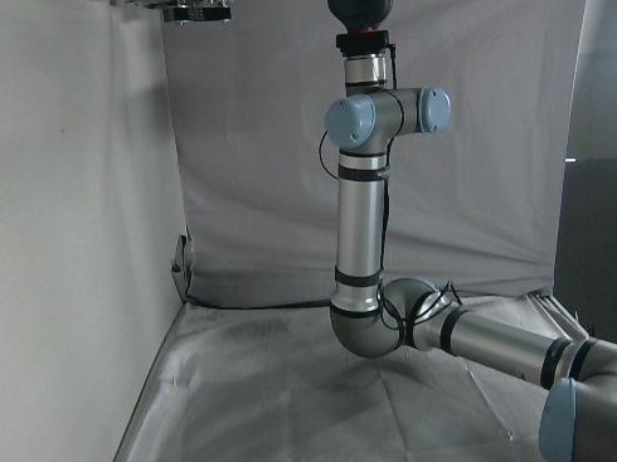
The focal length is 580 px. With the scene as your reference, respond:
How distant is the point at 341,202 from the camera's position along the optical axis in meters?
0.94

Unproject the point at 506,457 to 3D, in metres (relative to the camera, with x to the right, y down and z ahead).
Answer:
(0.321, 0.367, 0.926)

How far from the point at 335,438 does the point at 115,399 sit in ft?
1.21

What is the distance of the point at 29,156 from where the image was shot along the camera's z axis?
677 millimetres

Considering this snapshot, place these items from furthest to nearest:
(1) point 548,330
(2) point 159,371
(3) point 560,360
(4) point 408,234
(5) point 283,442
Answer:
(4) point 408,234, (1) point 548,330, (2) point 159,371, (5) point 283,442, (3) point 560,360

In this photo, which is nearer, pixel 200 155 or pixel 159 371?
pixel 159 371

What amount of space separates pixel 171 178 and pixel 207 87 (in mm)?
221

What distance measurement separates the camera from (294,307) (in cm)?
143.9

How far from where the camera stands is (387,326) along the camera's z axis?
3.295 ft

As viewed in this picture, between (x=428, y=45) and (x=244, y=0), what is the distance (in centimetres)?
41.8

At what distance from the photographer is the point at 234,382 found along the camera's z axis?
3.727 ft

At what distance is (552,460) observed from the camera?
0.76 metres

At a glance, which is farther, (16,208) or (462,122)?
(462,122)

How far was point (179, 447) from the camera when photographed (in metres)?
0.96

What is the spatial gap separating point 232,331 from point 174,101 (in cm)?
54.2

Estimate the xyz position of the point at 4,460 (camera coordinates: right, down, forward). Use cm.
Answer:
(-30.8, 23.2, 58.9)

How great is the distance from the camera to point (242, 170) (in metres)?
1.39

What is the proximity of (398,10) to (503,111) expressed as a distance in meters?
0.33

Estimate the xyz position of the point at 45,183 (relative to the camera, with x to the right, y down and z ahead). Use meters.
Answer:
(-0.318, -0.058, 0.712)

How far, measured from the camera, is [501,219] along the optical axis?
1.42 metres

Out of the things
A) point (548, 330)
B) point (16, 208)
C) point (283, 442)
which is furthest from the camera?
point (548, 330)

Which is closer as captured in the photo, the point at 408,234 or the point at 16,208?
the point at 16,208

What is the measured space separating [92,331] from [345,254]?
1.321 feet
